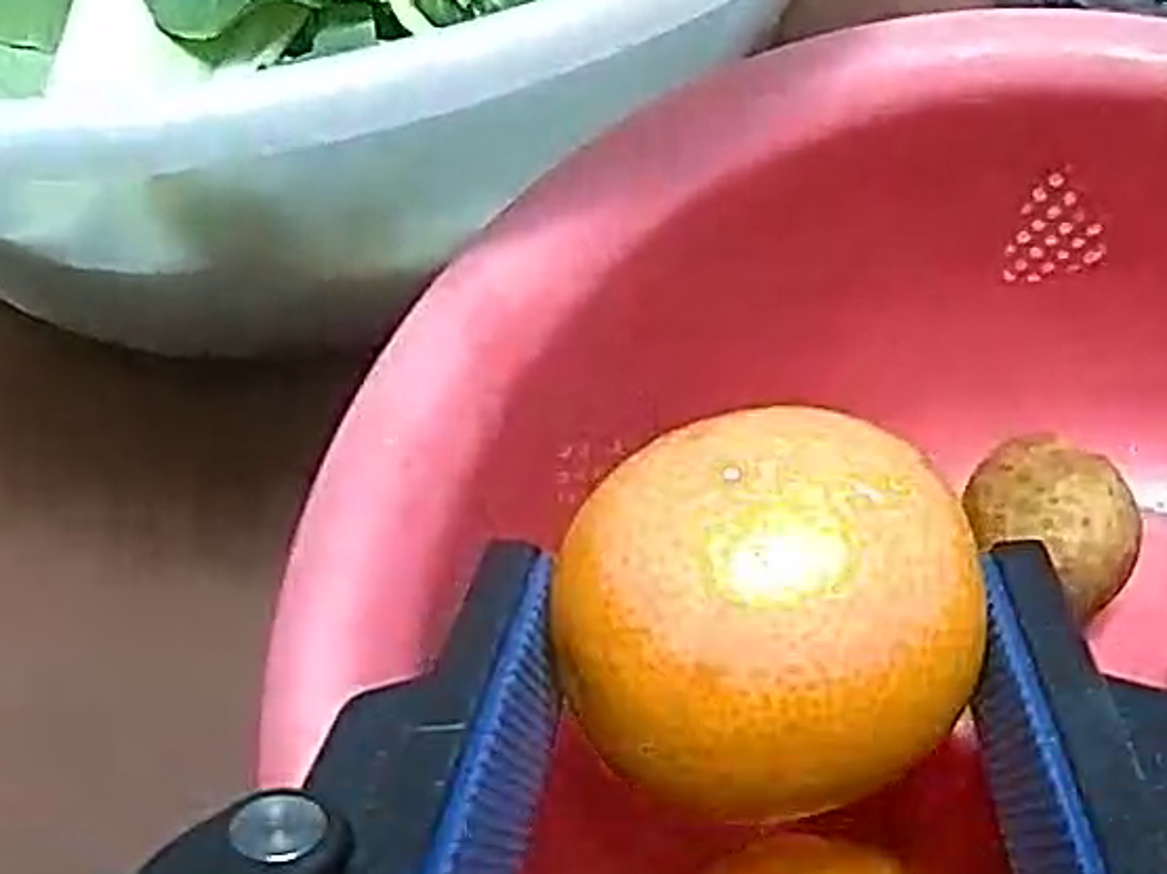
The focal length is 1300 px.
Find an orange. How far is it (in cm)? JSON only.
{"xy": [772, 597], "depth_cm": 10.0}
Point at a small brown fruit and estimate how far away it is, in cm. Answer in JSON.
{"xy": [1052, 494], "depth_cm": 16.7}
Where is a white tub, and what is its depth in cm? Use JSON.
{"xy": [270, 209], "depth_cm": 14.8}
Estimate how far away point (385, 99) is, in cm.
12.3
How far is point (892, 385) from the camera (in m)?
0.185
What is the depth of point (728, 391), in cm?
16.9
